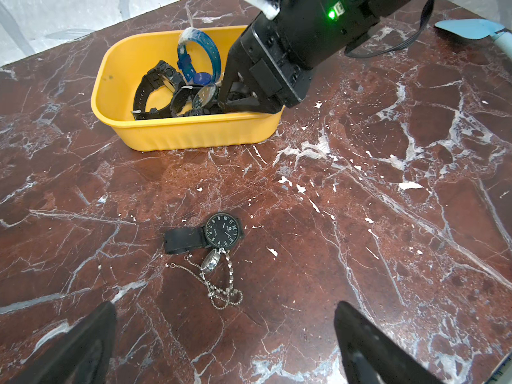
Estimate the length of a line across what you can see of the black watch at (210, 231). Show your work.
Real span ≈ 8.3 cm
Endpoints: (164, 236), (242, 229)
Span in the image = sqrt((242 - 164)^2 + (236 - 229)^2) = 78 px
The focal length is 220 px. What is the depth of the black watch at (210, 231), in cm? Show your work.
Depth = focal length * real span / span in the image = 220 * 8.3 / 78 = 23.4 cm
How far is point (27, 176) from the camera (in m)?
0.293
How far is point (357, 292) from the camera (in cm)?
21.8
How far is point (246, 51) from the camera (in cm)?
17.2
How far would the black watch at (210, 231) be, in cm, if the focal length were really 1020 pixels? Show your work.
Depth = focal length * real span / span in the image = 1020 * 8.3 / 78 = 108.5 cm
